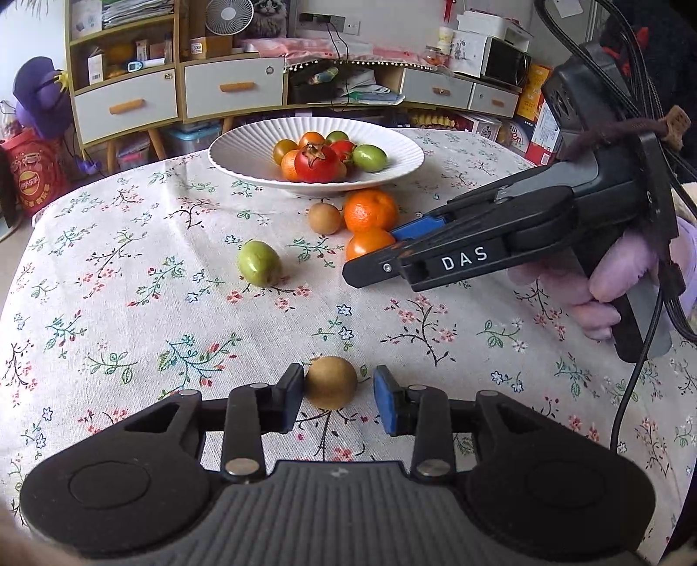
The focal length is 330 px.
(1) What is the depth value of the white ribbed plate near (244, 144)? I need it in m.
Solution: about 0.304 metres
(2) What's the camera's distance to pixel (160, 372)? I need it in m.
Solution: about 0.154 metres
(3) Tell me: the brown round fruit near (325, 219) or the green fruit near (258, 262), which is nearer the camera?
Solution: the green fruit
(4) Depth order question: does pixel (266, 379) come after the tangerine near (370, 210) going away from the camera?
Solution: no
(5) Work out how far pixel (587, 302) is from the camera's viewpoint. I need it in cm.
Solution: about 14.0 centimetres
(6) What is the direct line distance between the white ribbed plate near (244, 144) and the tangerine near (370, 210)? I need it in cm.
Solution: about 17.3 centimetres
